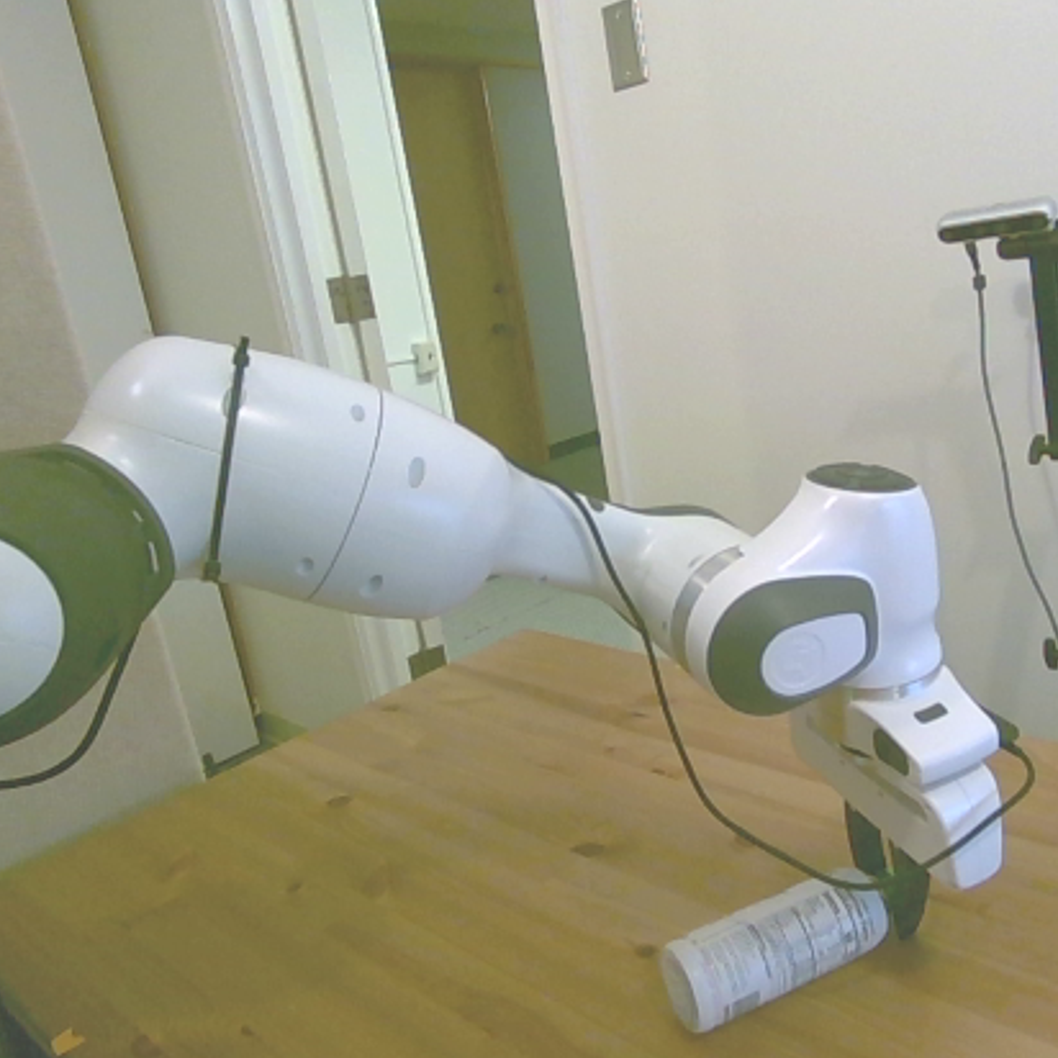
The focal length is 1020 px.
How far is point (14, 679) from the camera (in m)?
0.343
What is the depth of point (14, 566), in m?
0.341
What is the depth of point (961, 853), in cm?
60.6
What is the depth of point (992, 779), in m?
0.615
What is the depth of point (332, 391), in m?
0.451
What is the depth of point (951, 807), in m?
0.602
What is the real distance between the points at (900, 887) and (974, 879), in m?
0.094
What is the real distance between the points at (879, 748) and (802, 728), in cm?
13.9
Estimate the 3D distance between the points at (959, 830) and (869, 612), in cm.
14.5
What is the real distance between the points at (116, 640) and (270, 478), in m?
0.087
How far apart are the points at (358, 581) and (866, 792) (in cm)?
39.4
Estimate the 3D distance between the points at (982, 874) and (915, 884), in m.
0.094
